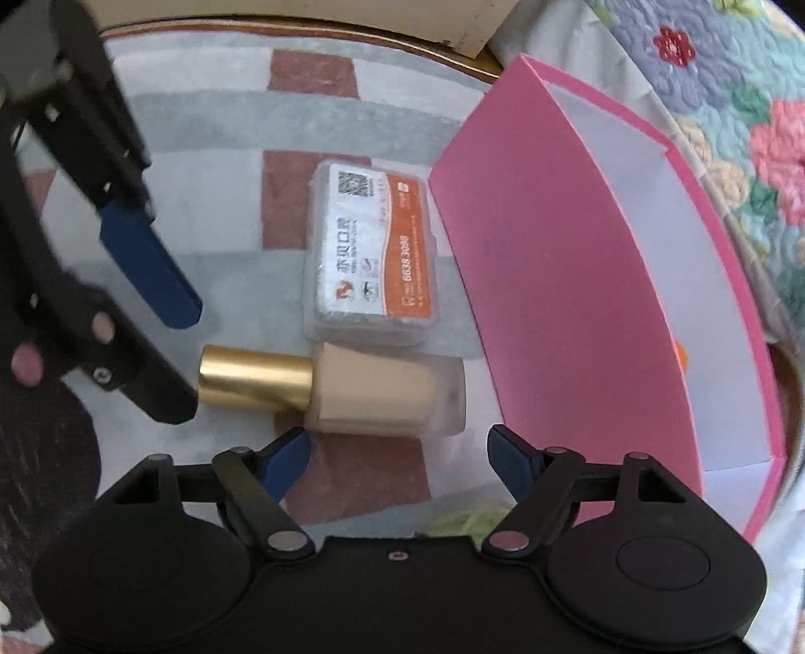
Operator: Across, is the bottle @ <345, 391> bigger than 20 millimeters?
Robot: Yes.
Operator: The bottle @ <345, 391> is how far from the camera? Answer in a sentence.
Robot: From the viewpoint of this photo, the bottle @ <345, 391> is 139 millimeters away.
